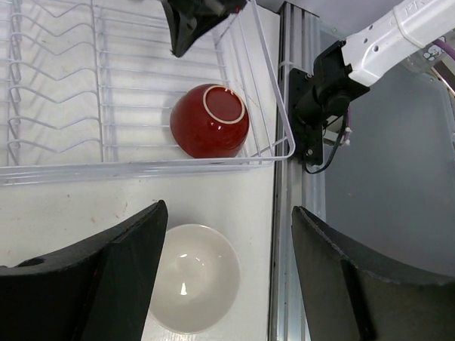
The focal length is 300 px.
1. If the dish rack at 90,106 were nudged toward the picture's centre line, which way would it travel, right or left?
right
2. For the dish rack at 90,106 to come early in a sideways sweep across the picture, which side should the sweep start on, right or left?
left
